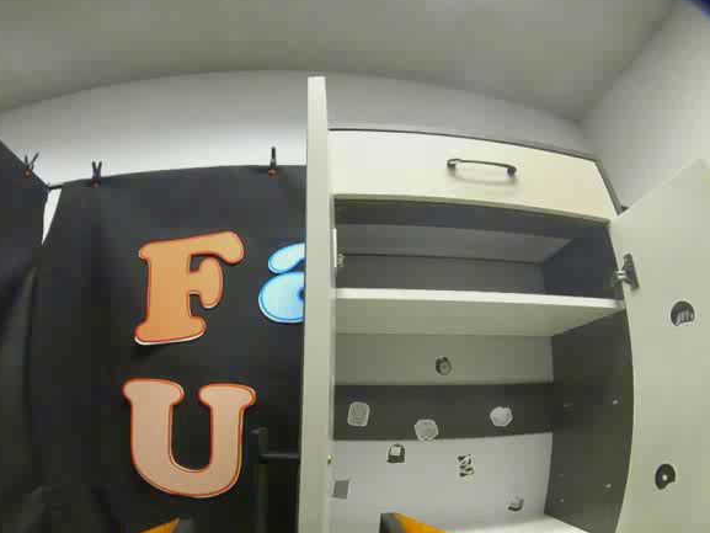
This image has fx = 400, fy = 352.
Is the distance from the camera to pixel (x=335, y=102) greater than the distance to pixel (x=345, y=232)? Yes
How far from the camera would you say pixel (x=386, y=209) is, in centimeters? It's 58.9 cm away.
Is pixel (x=85, y=282) in excess of 40 cm from the lens? Yes
What's the depth of pixel (x=323, y=277) in this frame, in centimeters? About 34.8 cm from the camera.
What's the camera's distance to pixel (x=62, y=420), in centimeters? That's 68.8 cm.
